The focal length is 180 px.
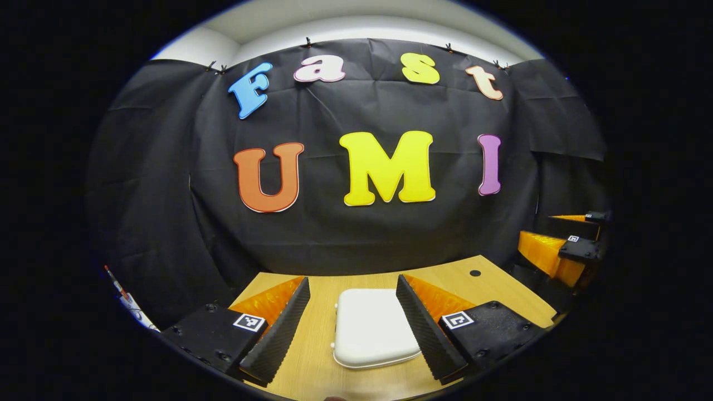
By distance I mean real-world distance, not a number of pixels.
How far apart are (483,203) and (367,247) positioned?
53.5 centimetres

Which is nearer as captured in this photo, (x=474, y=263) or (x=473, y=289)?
(x=473, y=289)

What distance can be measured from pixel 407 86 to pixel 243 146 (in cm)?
70.2

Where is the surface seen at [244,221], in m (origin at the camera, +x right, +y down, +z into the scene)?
(-0.446, 0.085, 0.601)

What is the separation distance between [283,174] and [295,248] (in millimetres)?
315

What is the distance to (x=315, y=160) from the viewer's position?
581mm

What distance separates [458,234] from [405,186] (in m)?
0.34

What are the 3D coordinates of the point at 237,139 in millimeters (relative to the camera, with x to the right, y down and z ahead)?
(-480, -291, 556)

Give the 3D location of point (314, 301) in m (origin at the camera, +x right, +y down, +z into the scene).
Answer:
(-0.140, 0.380, 0.499)

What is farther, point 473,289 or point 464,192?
point 464,192

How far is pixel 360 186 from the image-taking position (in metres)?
0.59

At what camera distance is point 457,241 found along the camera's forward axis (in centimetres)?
64.9

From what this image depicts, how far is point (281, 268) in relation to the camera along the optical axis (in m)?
0.65

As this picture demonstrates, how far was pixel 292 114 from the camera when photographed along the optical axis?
55.3cm

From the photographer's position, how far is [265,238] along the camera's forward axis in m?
0.62

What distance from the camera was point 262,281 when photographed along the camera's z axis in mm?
577

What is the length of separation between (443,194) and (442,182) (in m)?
0.05

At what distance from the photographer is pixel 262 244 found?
2.030 feet

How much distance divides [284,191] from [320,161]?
0.582 ft

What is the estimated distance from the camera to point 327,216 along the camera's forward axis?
609 millimetres

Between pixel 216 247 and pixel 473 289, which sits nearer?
pixel 473 289
